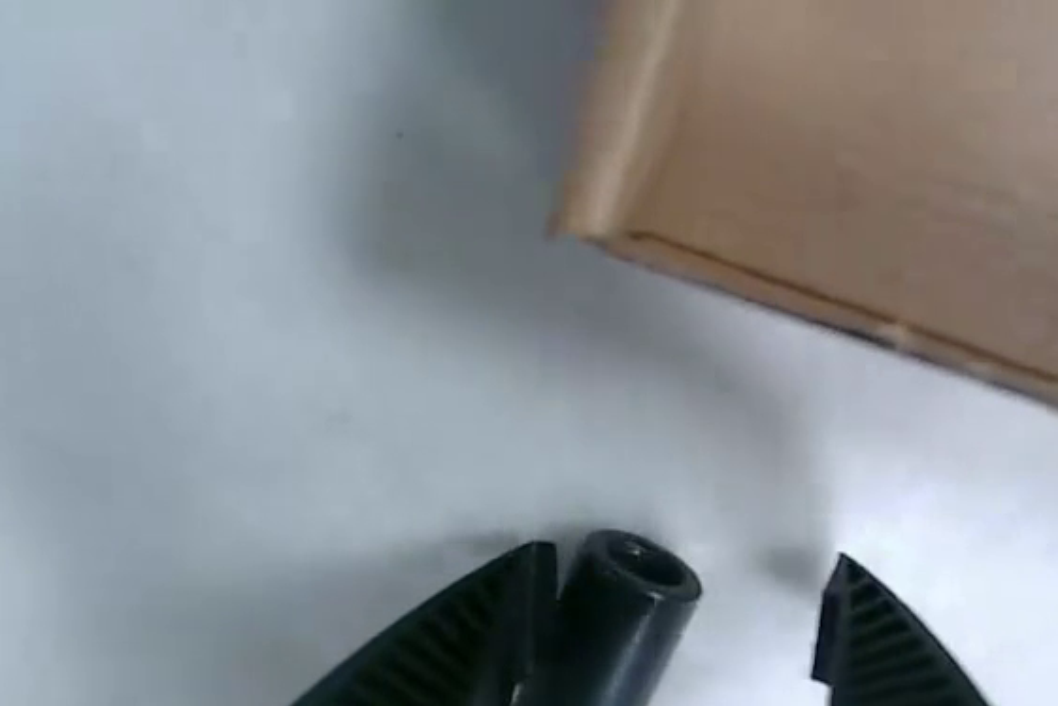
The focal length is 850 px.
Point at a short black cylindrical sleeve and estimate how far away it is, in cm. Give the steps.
Pixel: (604, 661)
Endpoints: (547, 640), (654, 692)
Span in pixels = sqrt((654 - 547)^2 + (692 - 640)^2) = 119 px
Physical span: about 1.7 cm
Distance = focal length * physical span / span in pixels = 850 * 1.7 / 119 = 12.1 cm
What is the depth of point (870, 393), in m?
0.114
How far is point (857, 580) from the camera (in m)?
0.117
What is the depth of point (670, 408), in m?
0.116
